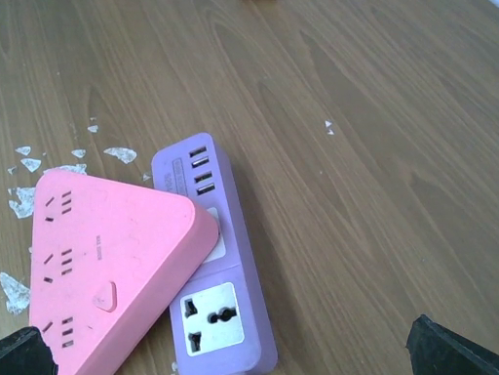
If someone said the socket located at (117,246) is to the right of the purple power strip in this photo, would they be right?
1) no 2) yes
1
Which side border of the image, right or left, has more space between it and the socket?
1) left 2) right
2
